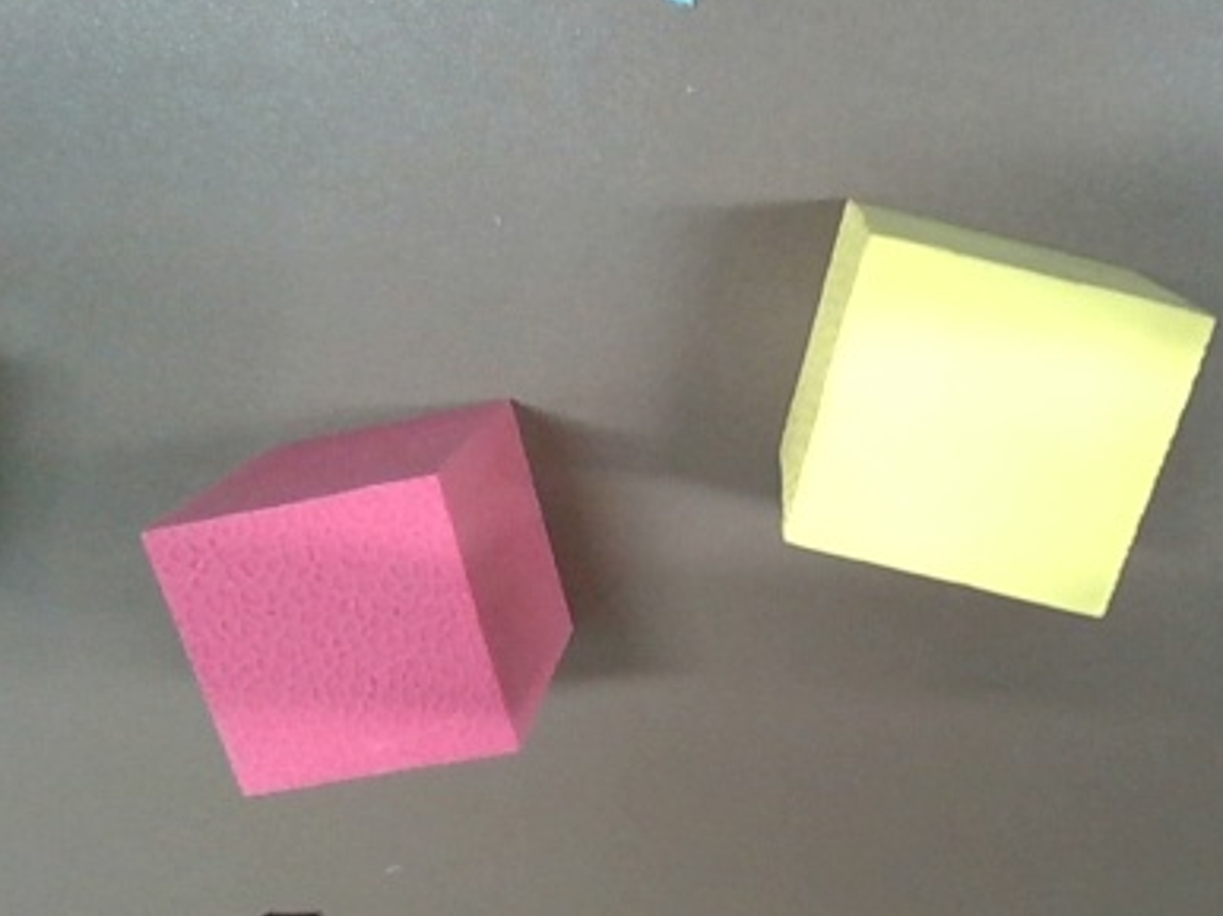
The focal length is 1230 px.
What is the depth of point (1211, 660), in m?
0.303
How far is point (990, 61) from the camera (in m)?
0.257
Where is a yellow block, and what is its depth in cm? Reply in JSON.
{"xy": [993, 385], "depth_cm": 21.9}
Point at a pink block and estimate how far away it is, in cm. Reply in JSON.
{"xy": [365, 603], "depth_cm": 23.7}
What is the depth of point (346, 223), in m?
0.270
